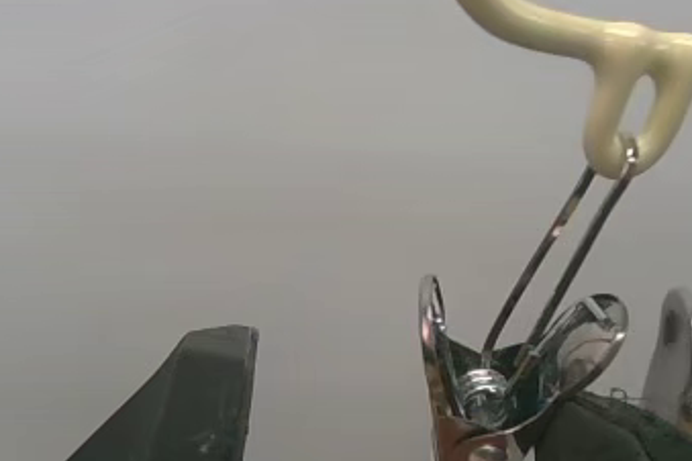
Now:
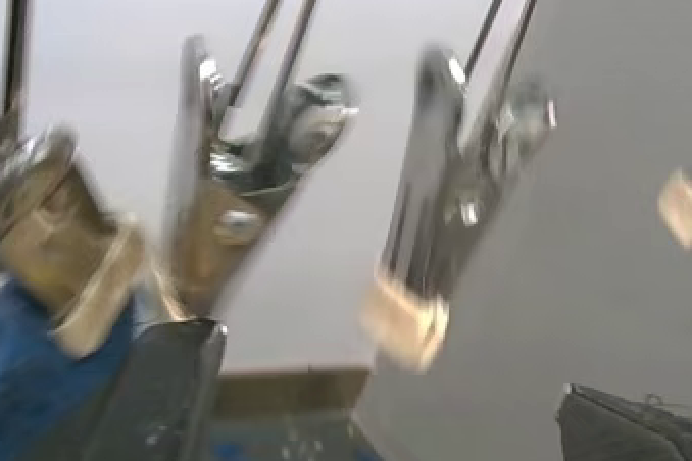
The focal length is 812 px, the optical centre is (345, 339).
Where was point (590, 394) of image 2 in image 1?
on the gripper
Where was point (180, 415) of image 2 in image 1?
on the gripper
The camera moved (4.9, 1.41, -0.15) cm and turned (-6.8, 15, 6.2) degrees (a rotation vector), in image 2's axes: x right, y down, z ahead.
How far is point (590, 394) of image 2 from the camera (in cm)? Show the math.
In image 1: it moves with the camera, so can't triangulate
Depth by eye ≈ 10.4 cm
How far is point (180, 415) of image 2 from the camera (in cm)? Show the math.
In image 1: it moves with the camera, so can't triangulate
Depth by eye ≈ 7.5 cm
